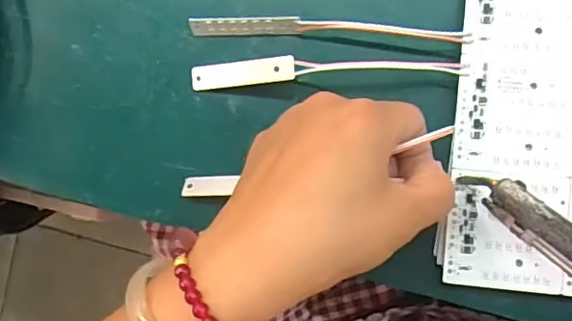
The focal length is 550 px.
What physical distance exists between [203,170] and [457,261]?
0.141 metres

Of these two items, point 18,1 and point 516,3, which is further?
point 18,1

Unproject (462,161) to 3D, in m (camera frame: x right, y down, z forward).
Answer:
(0.088, 0.000, 0.271)

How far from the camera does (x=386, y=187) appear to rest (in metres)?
0.222

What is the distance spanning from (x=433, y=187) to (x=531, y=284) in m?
0.079

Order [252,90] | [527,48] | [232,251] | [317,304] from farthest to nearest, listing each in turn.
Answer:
[317,304] → [252,90] → [527,48] → [232,251]

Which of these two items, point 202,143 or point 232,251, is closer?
point 232,251

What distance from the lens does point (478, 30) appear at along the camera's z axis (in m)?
0.269

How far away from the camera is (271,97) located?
295mm

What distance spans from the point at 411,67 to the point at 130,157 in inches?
6.30

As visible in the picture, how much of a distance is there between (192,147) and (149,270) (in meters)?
0.087

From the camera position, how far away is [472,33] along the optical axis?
0.269 metres

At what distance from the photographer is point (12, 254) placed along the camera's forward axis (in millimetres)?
1088

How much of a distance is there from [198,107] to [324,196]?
0.379 ft

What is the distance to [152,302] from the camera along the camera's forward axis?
22.1cm

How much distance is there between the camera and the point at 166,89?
305mm

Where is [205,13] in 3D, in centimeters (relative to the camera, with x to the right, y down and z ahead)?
(-4.3, -8.0, 30.0)

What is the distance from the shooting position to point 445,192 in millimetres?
247

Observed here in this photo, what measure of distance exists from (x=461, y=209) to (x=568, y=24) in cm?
10.4

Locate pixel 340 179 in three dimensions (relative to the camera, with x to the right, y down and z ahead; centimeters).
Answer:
(2.2, 0.8, 21.7)

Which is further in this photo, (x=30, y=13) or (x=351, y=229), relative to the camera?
(x=30, y=13)

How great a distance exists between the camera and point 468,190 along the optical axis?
0.887ft

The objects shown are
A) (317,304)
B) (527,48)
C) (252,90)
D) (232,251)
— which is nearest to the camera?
(232,251)
